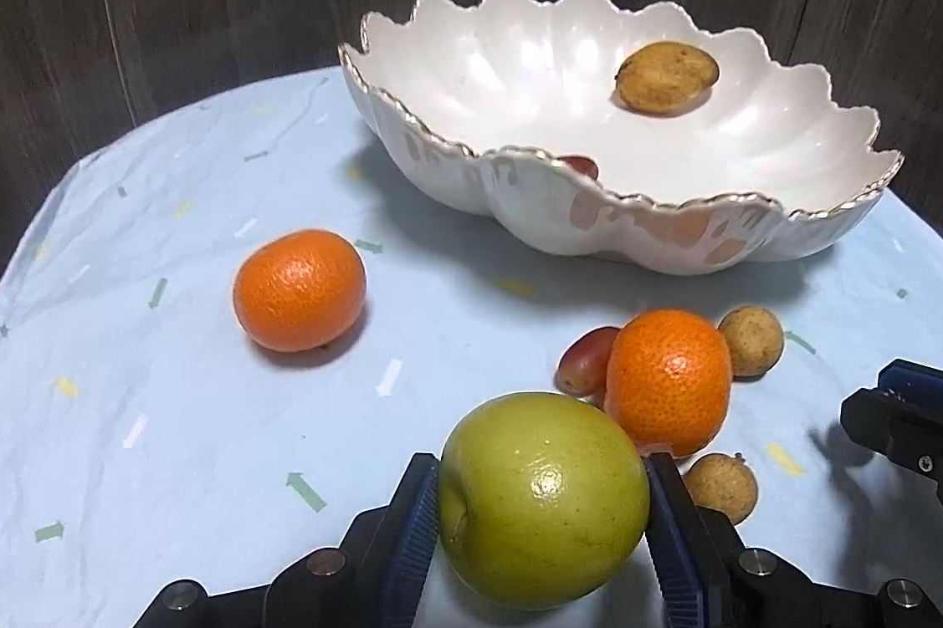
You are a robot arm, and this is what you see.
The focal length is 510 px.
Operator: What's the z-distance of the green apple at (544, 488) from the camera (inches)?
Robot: 3.5 inches.
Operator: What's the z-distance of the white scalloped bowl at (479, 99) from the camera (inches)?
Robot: 11.6 inches.
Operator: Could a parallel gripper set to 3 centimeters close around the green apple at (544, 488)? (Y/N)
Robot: N.
